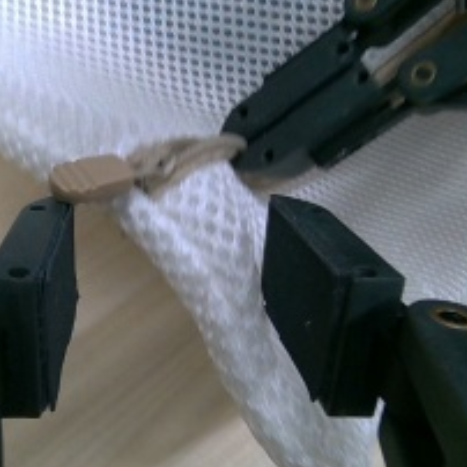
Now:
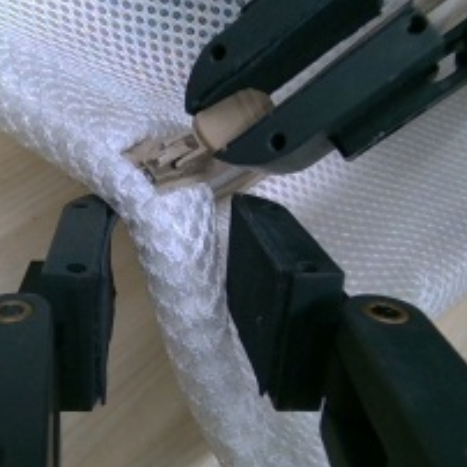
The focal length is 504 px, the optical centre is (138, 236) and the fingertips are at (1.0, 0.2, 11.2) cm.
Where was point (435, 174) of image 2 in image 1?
[442, 194]
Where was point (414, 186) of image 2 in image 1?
[423, 203]
